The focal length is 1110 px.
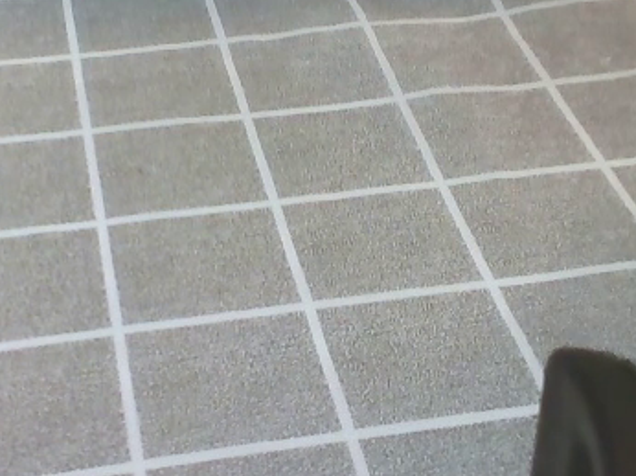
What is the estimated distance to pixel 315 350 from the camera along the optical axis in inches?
10.74

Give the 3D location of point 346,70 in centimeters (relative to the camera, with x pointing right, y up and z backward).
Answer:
(0.9, 5.3, -35.5)

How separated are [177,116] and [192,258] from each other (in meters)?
0.060

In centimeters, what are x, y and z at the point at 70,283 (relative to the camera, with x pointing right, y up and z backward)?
(-6.3, -1.2, -28.2)

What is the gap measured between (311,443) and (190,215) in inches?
3.12

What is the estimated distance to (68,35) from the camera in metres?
0.359

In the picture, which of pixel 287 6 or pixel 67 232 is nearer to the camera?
pixel 67 232

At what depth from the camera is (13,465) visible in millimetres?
243

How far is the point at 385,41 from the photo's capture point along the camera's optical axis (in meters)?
0.368

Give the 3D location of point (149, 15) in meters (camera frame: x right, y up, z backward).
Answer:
(-0.056, 0.075, -0.370)

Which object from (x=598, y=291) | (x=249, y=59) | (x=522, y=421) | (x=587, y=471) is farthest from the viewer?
(x=249, y=59)

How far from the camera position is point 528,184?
32.2cm

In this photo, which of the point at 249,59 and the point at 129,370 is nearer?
the point at 129,370

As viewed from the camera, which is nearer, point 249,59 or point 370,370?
point 370,370

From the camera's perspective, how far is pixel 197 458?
248 millimetres

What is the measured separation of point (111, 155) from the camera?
0.318 meters

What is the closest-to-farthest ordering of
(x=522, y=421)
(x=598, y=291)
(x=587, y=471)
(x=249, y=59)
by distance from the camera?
(x=587, y=471), (x=522, y=421), (x=598, y=291), (x=249, y=59)

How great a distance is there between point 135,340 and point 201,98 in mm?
98

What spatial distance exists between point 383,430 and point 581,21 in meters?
0.186

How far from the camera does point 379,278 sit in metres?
0.291

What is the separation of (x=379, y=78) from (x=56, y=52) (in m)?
0.104

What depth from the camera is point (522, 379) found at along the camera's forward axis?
27.2 centimetres
